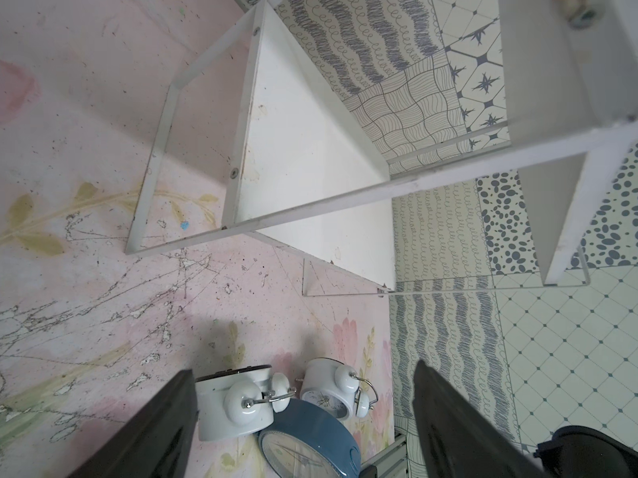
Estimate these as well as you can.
- Depth reading at pixel (315, 300)? (in centimeters)
= 50.5
- Guess how far pixel (7, 304) is from the lens. (in centimeters)
= 18.5
- Camera distance of pixel (214, 336)? (in centimeters)
= 32.2
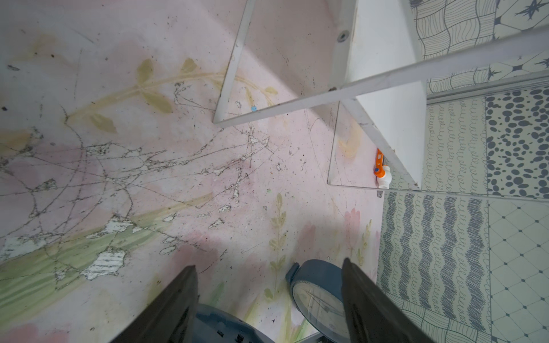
- Depth reading at pixel (368, 224)? (in centimeters)
= 59.4
- Guess how far pixel (347, 301) is from the lens. (in centimeters)
= 9.2
- Camera distance of pixel (136, 283)? (in centimeters)
= 17.9
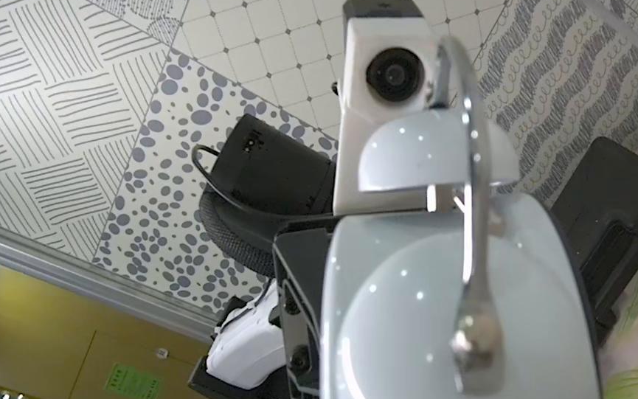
- Depth reading at pixel (300, 291)? (in centimeters)
= 17.4
- Guess how far pixel (248, 204) is from the lens. (in centimeters)
= 28.4
- Camera distance of pixel (235, 236)? (in centimeters)
= 31.0
